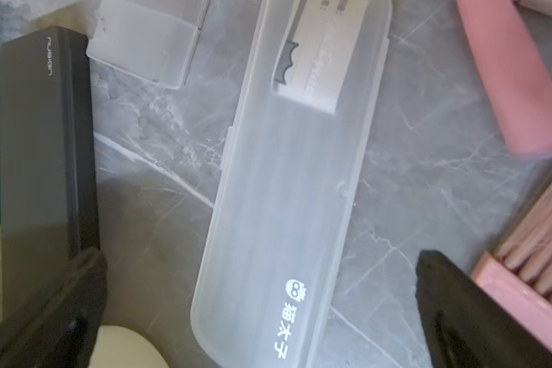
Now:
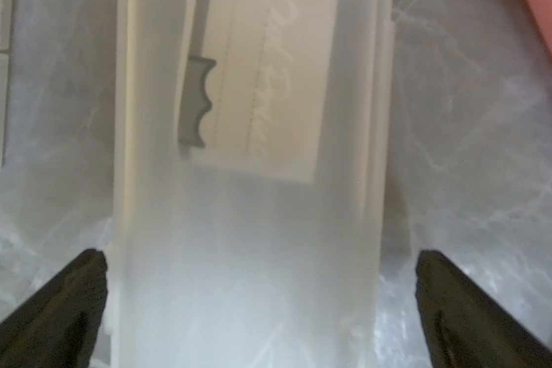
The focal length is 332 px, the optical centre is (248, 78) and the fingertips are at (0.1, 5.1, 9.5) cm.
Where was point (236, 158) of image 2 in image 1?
[299, 91]
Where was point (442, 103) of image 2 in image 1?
[418, 91]
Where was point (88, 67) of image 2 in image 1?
[235, 43]
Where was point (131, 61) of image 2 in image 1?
[257, 41]
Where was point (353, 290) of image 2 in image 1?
[345, 170]
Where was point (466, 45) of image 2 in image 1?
[436, 62]
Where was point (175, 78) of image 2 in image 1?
[278, 50]
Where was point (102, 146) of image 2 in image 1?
[233, 83]
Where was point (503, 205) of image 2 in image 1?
[446, 157]
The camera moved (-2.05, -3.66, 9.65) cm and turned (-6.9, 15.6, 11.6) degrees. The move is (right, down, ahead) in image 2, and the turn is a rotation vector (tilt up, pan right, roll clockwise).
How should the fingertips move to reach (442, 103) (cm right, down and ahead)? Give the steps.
Same point in image 1: (418, 91)
Lens distortion: small
Without the rotation = (418, 91) rotated by (6.9, -15.6, -11.6) degrees = (312, 29)
Shift in x = 312 − 442 = -130 px
Pixels from centre = 312 − 248 = 64 px
Depth = (focal length × move right − pixels from centre × move ahead) / shift = (332 × (-2.05) − 64 × 9.65) / (-130) = (-680.6 − 617.6) / (-130) = -1298.2 / (-130) = 10.0 cm
Right of the camera = (x − centre x) × depth / focal length = (442 − 248) × 10.0 / 332 = 5.8 cm
Down from the camera = (y − centre y) × depth / focal length = (103 − 78) × 10.0 / 332 = 0.8 cm
Offset = (right, down, depth) − fingertips = (5.8, 0.8, 10.0) − (0.1, 5.1, 9.5) = (5.7, -4.3, 0.5) cm
Would closing now pinch that exact spot? no
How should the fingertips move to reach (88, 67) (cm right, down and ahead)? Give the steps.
Same point in image 1: (235, 43)
Lens distortion: small, but non-square pixels can throw off triangulation
Depth ≈ 11.2 cm
Right of the camera = (x − centre x) × depth / focal length = (88 − 248) × 11.2 / 332 = -5.4 cm
Down from the camera = (y − centre y) × depth / focal length = (67 − 78) × 11.2 / 332 = -0.4 cm
Offset = (right, down, depth) − fingertips = (-5.4, -0.4, 11.2) − (0.1, 5.1, 9.5) = (-5.5, -5.5, 1.7) cm
Would closing now pinch that exact spot? no
